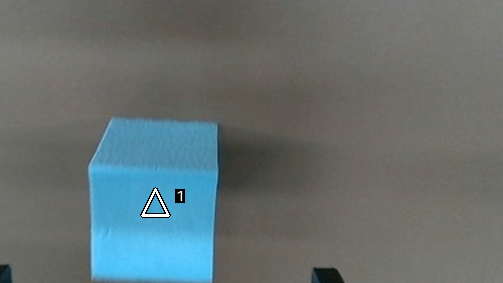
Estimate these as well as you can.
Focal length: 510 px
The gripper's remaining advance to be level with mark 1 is 7.4 cm.
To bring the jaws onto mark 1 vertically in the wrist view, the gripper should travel 0.1 cm up.
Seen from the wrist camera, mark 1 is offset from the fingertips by 0.9 cm left.
